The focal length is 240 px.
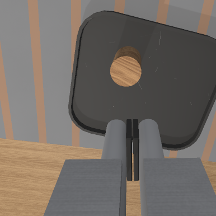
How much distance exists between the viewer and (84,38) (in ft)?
0.80

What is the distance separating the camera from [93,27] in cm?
23.9

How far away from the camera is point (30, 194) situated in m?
1.43

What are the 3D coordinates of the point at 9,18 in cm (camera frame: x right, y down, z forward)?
(-9.6, -8.7, 24.9)

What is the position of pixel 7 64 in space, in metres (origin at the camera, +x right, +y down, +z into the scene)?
(-0.107, -0.046, 0.271)

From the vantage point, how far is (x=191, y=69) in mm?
243

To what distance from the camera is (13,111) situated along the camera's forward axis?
0.30 meters

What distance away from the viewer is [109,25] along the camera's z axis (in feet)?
0.77

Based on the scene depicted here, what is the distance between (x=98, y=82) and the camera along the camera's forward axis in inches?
10.35

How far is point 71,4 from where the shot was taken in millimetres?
235

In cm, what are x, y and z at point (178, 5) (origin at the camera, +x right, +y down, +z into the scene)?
(6.6, -9.6, 22.2)

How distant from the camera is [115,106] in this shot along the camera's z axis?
272mm
